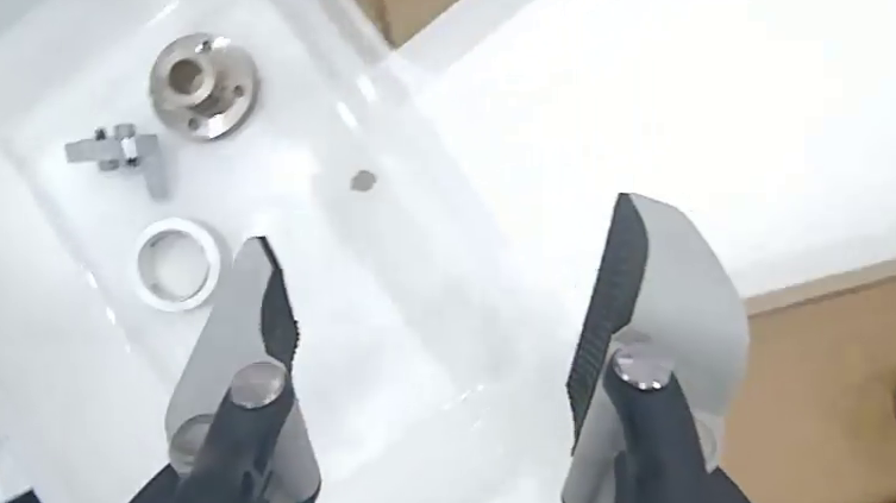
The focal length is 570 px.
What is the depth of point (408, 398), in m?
0.300
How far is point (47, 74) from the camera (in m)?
0.308
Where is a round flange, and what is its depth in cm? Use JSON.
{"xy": [202, 82], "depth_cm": 29.4}
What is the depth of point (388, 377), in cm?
30.1
